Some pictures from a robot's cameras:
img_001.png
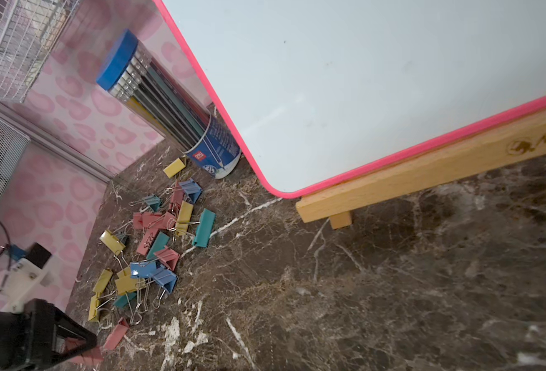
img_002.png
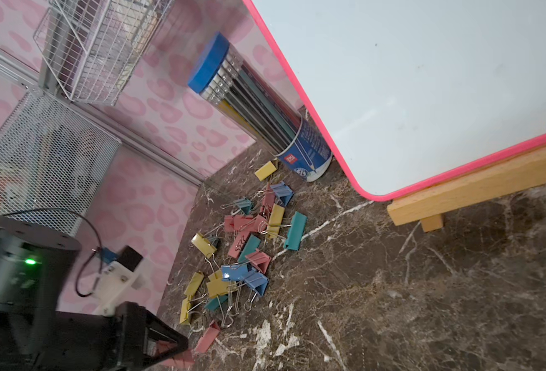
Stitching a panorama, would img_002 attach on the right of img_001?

no

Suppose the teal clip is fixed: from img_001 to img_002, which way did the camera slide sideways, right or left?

left

